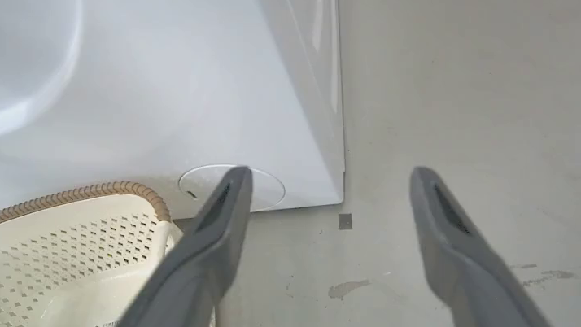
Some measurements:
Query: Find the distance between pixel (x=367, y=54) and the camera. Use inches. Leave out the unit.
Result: 25.2
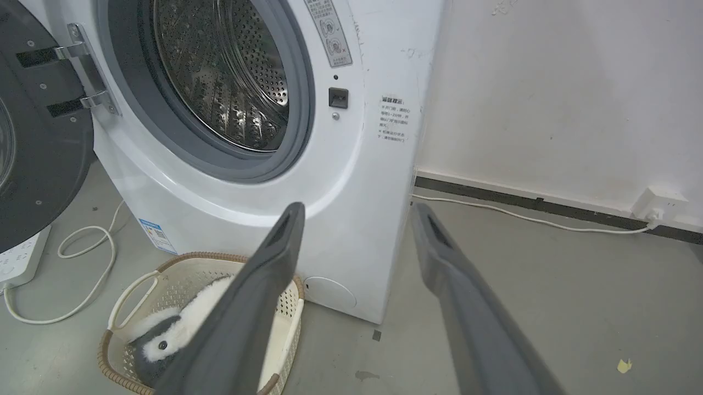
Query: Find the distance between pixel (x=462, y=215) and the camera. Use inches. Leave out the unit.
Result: 33.5
